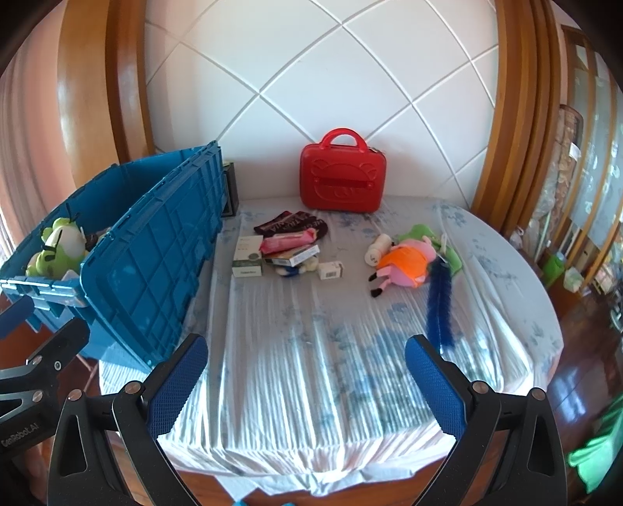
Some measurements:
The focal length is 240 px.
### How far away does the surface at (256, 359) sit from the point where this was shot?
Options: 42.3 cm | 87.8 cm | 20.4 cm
42.3 cm

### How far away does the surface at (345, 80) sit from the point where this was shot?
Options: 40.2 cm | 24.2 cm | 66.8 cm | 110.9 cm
66.8 cm

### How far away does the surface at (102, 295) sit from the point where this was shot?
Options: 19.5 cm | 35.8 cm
19.5 cm

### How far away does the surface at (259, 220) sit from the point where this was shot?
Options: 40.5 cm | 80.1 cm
80.1 cm

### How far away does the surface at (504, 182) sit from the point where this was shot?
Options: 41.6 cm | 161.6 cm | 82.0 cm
82.0 cm

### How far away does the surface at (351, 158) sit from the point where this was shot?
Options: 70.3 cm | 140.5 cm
70.3 cm

